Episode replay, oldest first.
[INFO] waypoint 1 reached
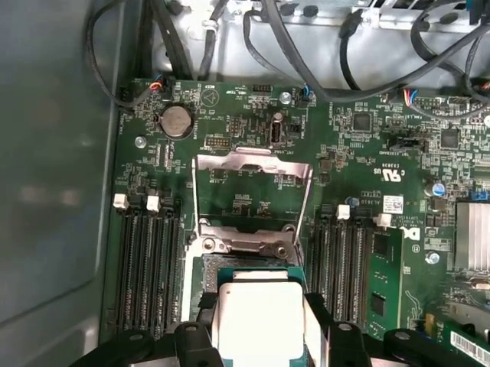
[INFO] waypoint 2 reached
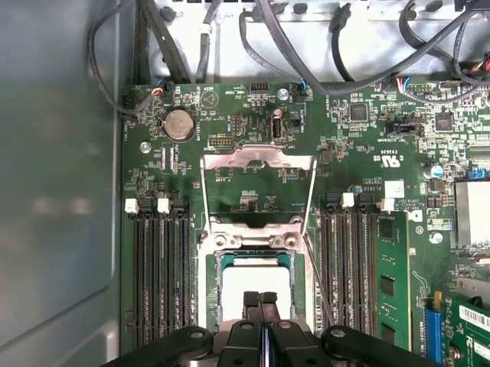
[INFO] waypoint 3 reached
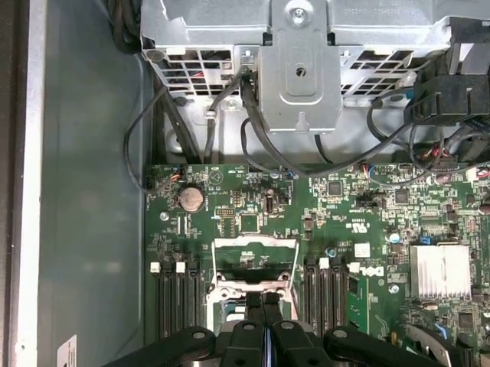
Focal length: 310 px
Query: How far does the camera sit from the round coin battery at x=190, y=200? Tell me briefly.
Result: About 25.4 cm.
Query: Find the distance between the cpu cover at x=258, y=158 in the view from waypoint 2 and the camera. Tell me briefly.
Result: It's 20.1 cm away.
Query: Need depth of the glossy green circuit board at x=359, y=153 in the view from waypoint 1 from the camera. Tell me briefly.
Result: 20.0 cm from the camera.
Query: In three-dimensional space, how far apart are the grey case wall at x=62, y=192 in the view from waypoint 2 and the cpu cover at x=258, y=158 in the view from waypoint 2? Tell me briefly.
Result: approx 11.4 cm
